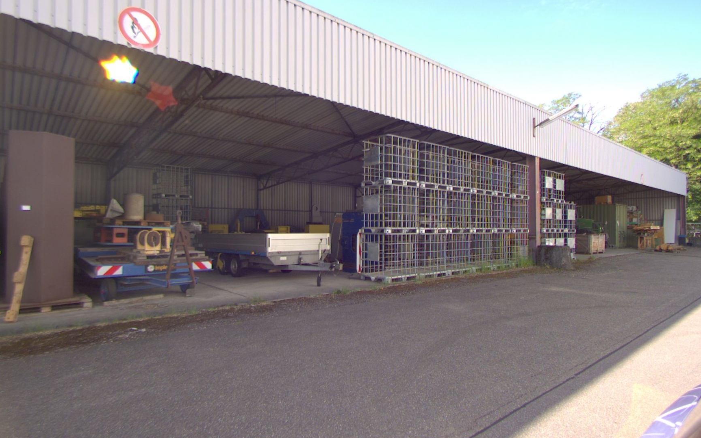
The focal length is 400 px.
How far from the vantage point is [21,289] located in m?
5.84

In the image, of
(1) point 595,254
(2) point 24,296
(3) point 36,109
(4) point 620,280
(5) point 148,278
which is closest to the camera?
(2) point 24,296

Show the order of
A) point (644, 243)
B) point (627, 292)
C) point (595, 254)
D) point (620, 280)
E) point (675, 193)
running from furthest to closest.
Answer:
point (675, 193), point (644, 243), point (595, 254), point (620, 280), point (627, 292)

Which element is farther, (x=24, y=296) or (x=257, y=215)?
(x=257, y=215)

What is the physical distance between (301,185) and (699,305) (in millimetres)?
20386

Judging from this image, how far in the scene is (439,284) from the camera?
9.70m

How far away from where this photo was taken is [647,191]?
113ft

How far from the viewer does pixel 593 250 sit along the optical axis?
20.6 meters

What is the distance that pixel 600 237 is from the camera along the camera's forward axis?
69.0 feet

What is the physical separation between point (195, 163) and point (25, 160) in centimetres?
1442

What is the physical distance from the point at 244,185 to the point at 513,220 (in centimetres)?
1411

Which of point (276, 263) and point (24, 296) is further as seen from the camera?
point (276, 263)

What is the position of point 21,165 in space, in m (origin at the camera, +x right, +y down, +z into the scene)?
(-4.93, -0.77, 5.96)

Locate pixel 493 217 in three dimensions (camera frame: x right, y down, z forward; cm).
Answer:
(512, -7, 1449)

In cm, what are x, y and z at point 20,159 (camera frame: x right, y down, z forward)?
(-496, -87, 599)

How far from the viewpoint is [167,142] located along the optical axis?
1644 cm

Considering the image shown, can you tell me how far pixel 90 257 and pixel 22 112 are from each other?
7.88 metres

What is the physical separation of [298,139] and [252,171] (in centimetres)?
625

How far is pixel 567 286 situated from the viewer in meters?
9.66

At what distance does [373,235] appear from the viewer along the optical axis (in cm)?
1092

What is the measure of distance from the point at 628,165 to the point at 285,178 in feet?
62.4

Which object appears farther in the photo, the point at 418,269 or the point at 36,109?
the point at 36,109

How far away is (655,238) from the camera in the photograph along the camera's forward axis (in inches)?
1106
